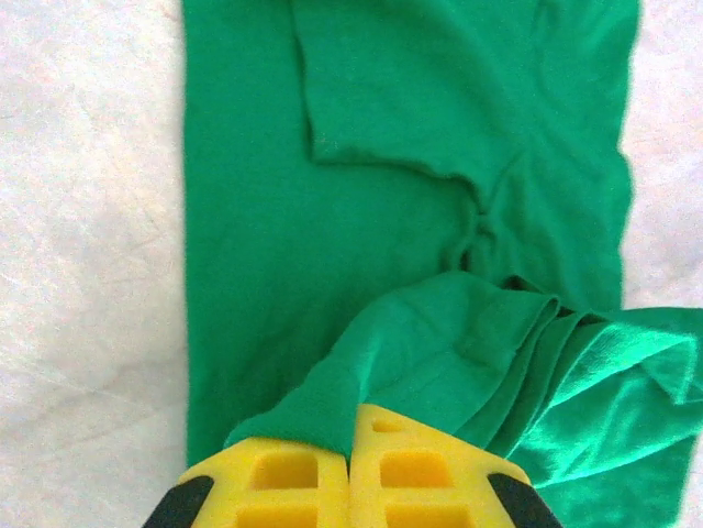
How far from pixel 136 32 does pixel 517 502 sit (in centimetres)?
16.0

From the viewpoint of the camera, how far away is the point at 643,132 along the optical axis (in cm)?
25.9

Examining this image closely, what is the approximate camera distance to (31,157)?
12.6 cm

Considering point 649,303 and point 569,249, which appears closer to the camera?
point 569,249

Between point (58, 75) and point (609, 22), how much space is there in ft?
0.83

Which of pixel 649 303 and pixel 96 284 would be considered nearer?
pixel 96 284

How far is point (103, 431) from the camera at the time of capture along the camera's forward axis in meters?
0.14

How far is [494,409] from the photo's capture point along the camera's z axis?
13.1 cm

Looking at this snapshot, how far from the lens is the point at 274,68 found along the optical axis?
0.502 ft

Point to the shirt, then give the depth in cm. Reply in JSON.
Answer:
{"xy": [328, 241], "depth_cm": 16.7}

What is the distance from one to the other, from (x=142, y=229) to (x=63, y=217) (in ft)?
0.07

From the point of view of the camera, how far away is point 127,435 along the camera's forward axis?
0.463 feet

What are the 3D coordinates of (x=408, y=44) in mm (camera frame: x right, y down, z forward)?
(25, -89, 174)

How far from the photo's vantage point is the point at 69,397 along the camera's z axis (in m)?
0.13

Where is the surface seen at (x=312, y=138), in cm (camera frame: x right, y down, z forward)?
(-1.2, -4.8, 16.1)

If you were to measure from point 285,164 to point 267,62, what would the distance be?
1.42 inches

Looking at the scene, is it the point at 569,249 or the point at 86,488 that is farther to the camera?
the point at 569,249

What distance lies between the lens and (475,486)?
6.0cm
